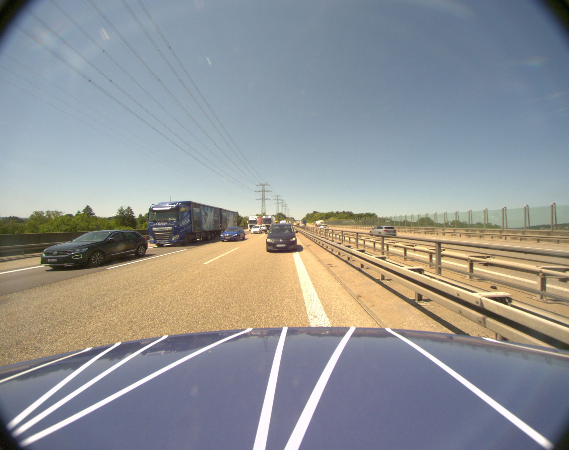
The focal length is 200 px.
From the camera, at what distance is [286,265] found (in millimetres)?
8269

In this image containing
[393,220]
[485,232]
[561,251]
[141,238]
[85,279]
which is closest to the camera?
[85,279]

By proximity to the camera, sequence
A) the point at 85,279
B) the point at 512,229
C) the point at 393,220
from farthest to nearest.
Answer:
the point at 393,220 → the point at 512,229 → the point at 85,279

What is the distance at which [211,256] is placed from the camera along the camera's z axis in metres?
11.1

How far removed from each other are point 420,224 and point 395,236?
19153 millimetres

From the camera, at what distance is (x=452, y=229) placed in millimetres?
28636

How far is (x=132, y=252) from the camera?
10426 mm

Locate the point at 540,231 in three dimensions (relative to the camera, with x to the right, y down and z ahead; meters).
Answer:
(23.82, 0.37, 18.70)

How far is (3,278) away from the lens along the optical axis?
7.48 meters

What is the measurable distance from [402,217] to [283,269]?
1668 inches

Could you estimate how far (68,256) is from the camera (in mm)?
7724

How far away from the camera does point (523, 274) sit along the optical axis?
13.1 ft

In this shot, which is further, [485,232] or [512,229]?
[485,232]

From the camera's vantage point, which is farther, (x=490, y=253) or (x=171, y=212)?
(x=171, y=212)

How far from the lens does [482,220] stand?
2432cm

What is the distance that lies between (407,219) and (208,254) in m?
40.2

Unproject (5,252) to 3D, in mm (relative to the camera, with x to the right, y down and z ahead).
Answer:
(-15648, 1395, 11173)

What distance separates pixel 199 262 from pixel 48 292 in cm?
474

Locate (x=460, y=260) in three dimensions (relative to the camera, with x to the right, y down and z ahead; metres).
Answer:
(4.76, 0.90, 5.45)

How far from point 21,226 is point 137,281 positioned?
105150 millimetres

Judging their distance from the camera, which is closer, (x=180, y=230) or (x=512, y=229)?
(x=180, y=230)

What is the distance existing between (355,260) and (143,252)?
1138cm

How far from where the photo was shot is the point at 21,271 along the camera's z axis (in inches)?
336
